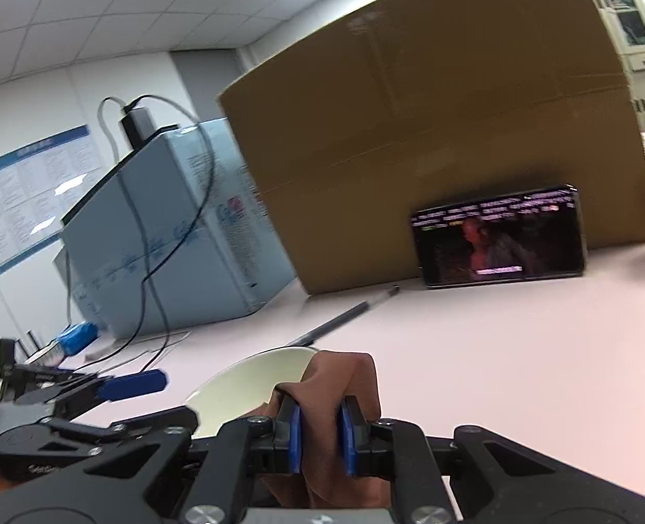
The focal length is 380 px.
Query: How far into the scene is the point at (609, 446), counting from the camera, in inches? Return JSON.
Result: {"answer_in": 5.0}
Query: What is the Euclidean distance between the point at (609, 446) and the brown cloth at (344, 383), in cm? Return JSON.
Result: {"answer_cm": 13.4}
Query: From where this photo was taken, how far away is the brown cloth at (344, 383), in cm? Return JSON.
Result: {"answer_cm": 12.3}
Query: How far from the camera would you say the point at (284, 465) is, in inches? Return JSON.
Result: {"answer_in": 3.4}
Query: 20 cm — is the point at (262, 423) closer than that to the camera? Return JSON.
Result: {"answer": true}
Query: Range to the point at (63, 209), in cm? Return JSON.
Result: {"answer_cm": 229.4}
